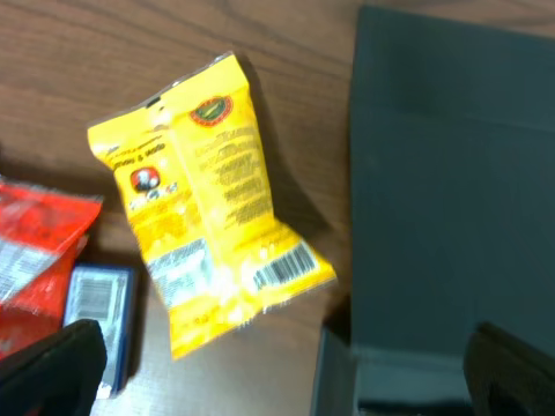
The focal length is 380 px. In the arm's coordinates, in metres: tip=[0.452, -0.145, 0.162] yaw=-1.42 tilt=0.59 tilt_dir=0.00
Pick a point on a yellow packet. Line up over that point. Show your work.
Yellow packet: at (230, 261)
Where the gripper would land: (258, 293)
Error right in the image ≈ -0.017 m
Error up in the image ≈ 0.019 m
Image right, in the arm's axes = (cos(yaw), sin(yaw)) = (cos(-1.42), sin(-1.42)) = (0.150, -0.989)
Image up, in the arm's axes = (-sin(yaw), cos(yaw)) = (0.989, 0.150)
Move = error right × image right + error up × image up = -0.017 × (0.150, -0.989) + 0.019 × (0.989, 0.150) = (0.016, 0.020) m
New position = tip + move = (0.452, -0.145) + (0.016, 0.020) = (0.468, -0.125) m
Distance to move = √(0.016² + 0.020²) = 0.026 m
Lined up before the move (within 0.02 m)? 0.026 ≥ 0.02, so no
